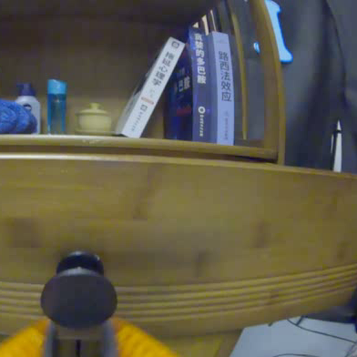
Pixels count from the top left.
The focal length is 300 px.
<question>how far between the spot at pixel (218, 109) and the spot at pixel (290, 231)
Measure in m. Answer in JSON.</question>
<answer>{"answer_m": 0.365}</answer>
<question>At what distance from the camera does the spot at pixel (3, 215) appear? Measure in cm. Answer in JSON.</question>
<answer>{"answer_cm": 13.8}</answer>
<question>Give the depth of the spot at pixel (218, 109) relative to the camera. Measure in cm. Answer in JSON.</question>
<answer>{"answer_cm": 52.1}</answer>
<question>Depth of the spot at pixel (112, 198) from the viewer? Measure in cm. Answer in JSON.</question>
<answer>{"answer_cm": 15.8}</answer>
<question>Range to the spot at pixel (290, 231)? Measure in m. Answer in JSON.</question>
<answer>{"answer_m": 0.202}</answer>
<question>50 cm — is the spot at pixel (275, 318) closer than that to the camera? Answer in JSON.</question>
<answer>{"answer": true}</answer>
